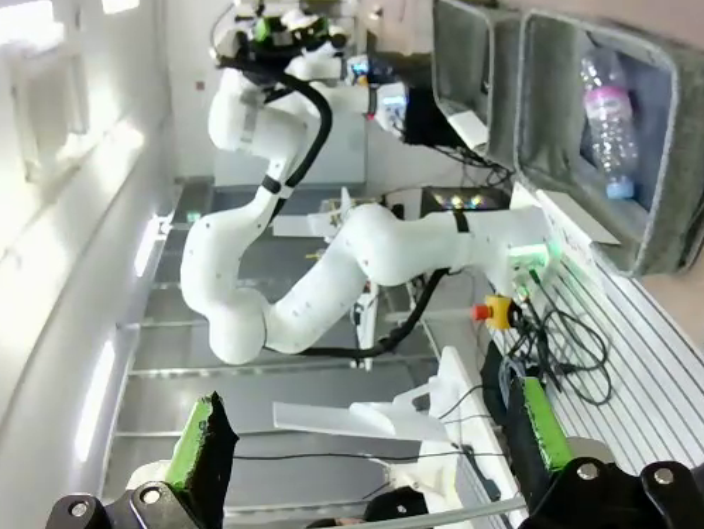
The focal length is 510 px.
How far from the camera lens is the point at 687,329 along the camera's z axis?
0.453 m

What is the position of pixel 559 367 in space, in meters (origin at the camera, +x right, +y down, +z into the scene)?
(0.405, 0.200, 0.937)

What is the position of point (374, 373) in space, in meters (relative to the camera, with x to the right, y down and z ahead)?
(0.162, 0.779, 3.640)

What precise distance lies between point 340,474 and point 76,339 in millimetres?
1882

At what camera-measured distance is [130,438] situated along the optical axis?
3055mm

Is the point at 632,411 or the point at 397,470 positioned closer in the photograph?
the point at 632,411

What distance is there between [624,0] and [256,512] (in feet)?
9.739

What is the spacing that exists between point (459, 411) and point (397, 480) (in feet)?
1.347

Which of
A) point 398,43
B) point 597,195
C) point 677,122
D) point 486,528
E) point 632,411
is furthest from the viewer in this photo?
point 398,43

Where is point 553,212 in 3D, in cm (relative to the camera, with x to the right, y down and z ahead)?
(23.9, -6.3, 57.8)

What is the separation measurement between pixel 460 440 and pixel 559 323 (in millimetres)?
413

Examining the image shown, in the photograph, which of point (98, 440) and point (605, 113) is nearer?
point (605, 113)

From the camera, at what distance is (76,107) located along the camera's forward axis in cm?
307.4

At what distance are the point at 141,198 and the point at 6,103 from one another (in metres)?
2.097

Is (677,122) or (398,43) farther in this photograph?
(398,43)

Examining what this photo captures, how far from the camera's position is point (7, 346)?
2.193 m

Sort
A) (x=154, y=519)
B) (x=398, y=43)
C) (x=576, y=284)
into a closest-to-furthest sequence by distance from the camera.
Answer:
(x=154, y=519) → (x=576, y=284) → (x=398, y=43)

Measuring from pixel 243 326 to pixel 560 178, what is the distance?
60.9 cm

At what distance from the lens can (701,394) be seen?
21.46 inches

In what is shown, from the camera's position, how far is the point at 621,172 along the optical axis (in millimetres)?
519

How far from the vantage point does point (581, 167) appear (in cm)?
62.7

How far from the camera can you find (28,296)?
245.6 cm

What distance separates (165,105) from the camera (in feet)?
16.214
